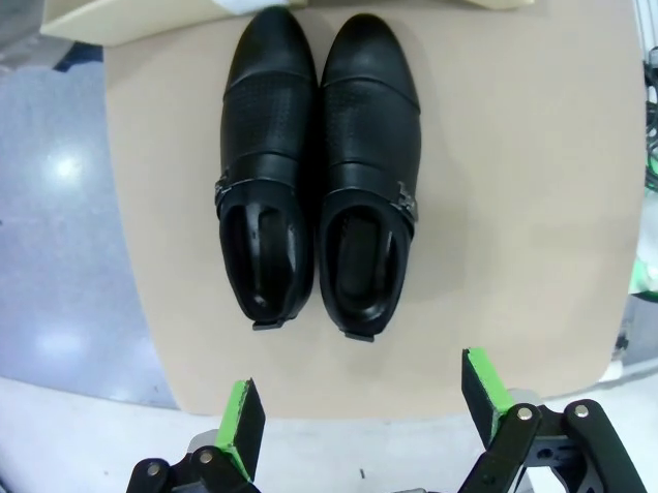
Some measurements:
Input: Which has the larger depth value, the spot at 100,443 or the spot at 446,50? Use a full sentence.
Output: Given the spot at 100,443 and the spot at 446,50, the farther one from the lens is the spot at 100,443.
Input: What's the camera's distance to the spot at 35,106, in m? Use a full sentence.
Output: The range from the camera to the spot at 35,106 is 1.15m.
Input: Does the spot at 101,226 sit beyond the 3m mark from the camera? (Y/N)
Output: N
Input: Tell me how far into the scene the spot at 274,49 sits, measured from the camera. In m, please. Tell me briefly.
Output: The spot at 274,49 appears at a camera distance of 0.28m.
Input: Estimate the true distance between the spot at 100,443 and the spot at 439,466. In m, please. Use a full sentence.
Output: The real-world distance between the spot at 100,443 and the spot at 439,466 is approximately 1.71m.
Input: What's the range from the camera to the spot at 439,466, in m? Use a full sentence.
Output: From where the picture was taken, the spot at 439,466 is about 1.51m away.
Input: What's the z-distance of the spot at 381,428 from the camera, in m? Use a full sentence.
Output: Along the camera's viewing axis, the spot at 381,428 is 1.69m out.
